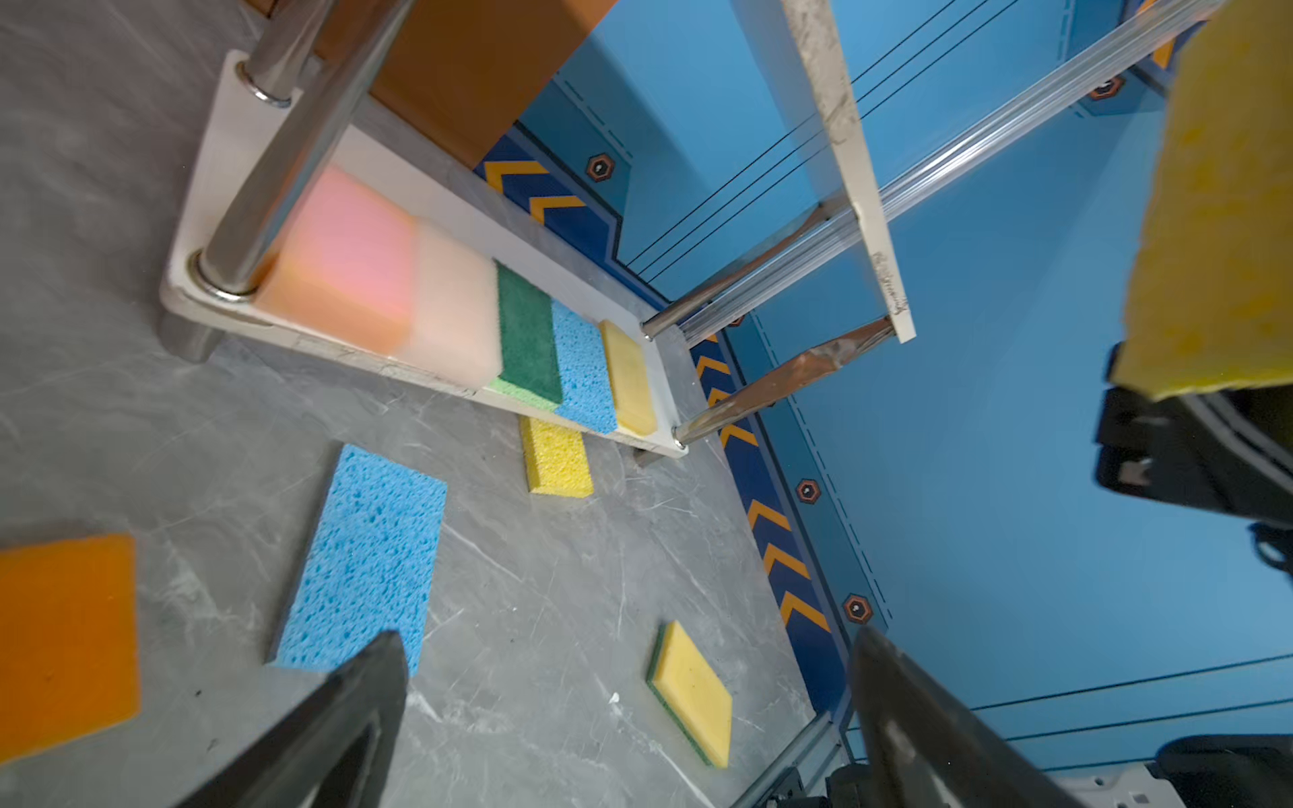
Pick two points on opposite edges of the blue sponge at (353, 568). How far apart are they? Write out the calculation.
True span ≈ 7.3 cm
Opposite edges: (308, 553), (428, 593)
Apparent span = sqrt((428 - 308)^2 + (593 - 553)^2) = 126 px
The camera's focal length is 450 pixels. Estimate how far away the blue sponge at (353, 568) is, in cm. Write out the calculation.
Distance from the camera = focal length * true span / apparent span = 450 * 7.3 / 126 = 26.1 cm
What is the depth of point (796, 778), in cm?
56.6
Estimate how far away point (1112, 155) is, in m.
0.697
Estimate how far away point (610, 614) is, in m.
0.441
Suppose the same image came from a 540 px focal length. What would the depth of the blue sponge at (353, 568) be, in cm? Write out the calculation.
Distance from the camera = focal length * true span / apparent span = 540 * 7.3 / 126 = 31.3 cm
